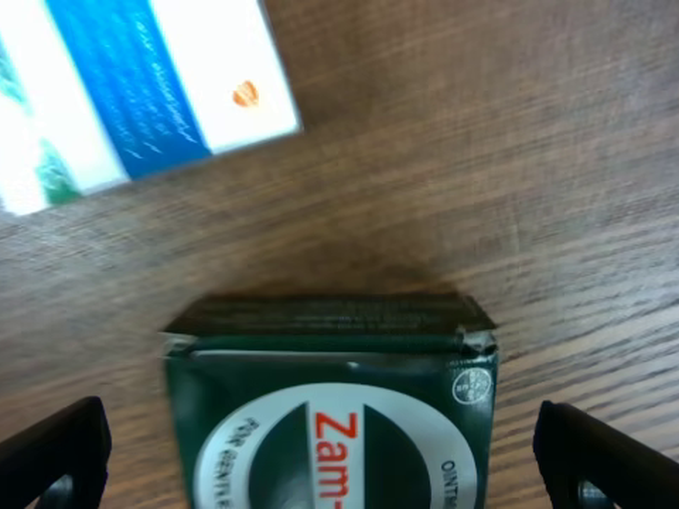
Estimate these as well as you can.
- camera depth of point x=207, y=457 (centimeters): 8.7
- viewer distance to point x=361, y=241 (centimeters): 10.3
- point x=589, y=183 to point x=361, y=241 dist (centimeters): 5.1
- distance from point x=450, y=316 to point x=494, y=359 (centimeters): 1.4
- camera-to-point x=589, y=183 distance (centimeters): 10.0
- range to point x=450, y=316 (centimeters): 9.5
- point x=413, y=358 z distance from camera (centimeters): 8.1
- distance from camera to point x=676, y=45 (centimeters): 9.2
